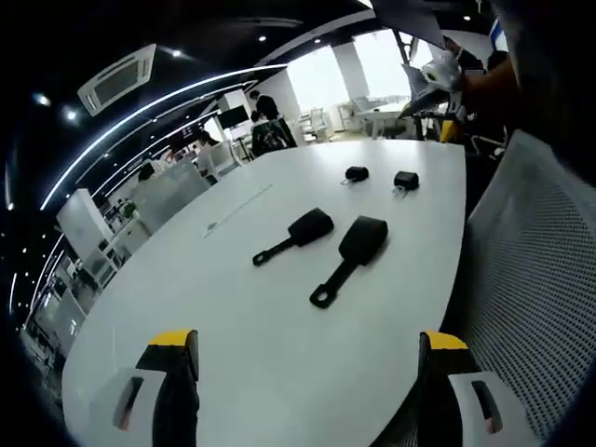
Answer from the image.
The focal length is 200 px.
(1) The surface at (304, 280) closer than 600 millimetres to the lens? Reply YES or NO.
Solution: YES
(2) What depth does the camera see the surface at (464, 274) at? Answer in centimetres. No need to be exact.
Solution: around 20 centimetres
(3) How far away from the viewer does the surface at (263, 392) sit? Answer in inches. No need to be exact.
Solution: around 6 inches
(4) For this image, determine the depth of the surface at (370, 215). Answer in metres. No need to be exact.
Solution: around 0.35 metres
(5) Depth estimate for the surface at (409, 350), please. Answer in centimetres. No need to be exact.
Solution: around 16 centimetres
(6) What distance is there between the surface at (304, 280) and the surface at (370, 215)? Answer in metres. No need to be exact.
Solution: around 0.17 metres
